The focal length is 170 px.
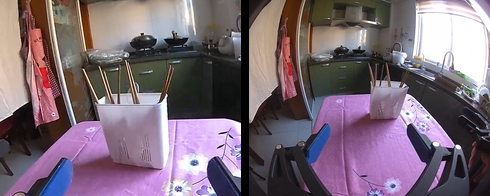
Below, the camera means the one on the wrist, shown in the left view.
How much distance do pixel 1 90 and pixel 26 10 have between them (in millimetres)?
717

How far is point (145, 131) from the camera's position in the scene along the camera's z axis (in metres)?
0.332

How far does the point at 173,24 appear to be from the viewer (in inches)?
84.37

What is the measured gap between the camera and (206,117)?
6.024ft

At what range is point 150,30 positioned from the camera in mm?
2185

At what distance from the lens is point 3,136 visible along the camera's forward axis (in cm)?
156.4

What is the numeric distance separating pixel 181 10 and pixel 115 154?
7.557 feet

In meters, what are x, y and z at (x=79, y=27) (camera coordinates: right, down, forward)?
(-0.496, -0.845, 1.934)

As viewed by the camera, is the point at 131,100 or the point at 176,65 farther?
the point at 176,65

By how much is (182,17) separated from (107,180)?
7.670 feet

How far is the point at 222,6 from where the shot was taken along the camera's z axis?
1.735 metres

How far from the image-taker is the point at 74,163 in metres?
0.436

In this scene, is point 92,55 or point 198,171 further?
point 92,55

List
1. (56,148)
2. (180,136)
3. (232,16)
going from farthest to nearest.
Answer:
(232,16) > (56,148) > (180,136)

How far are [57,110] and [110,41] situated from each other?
1262 millimetres

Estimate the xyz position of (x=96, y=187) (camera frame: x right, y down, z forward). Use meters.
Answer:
(-0.056, 0.190, 0.339)

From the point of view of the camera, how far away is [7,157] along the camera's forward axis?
1.828 meters

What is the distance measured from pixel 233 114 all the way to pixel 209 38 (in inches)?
50.07

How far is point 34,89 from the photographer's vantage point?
4.193ft

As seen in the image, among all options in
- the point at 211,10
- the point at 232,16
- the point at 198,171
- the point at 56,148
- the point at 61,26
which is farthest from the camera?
the point at 211,10

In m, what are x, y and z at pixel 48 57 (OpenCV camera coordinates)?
(-0.590, -0.333, 1.316)

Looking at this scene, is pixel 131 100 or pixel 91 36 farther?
pixel 91 36

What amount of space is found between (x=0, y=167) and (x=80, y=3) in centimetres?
221.7
